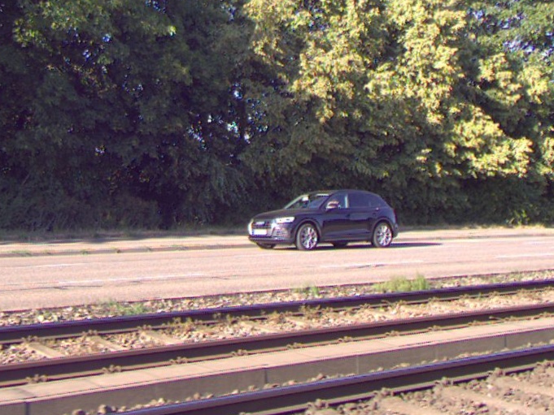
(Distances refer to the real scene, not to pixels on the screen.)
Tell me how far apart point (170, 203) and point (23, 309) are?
22348mm

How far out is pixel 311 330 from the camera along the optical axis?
26.3ft

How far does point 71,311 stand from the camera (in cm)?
854

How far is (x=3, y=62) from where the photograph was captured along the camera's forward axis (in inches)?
874

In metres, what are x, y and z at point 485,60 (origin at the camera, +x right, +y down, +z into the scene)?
(8.63, -6.10, 37.08)

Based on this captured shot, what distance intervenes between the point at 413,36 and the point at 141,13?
1419 centimetres

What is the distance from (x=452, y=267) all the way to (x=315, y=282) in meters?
4.55

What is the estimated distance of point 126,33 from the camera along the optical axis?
24.3 metres

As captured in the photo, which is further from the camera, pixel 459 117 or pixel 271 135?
pixel 459 117

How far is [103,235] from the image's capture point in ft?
74.6

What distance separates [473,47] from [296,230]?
2135 cm

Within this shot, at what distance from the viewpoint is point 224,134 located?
3029 centimetres

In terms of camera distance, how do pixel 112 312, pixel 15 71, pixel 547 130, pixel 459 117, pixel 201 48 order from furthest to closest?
1. pixel 547 130
2. pixel 459 117
3. pixel 201 48
4. pixel 15 71
5. pixel 112 312

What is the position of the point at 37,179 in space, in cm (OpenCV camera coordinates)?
(-759, -84, 2469)

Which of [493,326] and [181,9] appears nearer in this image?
[493,326]

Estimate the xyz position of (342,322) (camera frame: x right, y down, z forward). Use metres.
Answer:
(0.59, 1.09, 8.29)

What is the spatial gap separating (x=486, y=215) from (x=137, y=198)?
1729 centimetres

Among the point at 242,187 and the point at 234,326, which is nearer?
the point at 234,326

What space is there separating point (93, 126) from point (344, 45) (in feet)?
46.0

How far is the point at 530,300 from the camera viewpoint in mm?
10481

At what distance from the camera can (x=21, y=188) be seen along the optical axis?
24.2 m

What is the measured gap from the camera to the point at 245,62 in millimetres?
28739

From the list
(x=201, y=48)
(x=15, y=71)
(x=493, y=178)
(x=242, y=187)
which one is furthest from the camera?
(x=493, y=178)
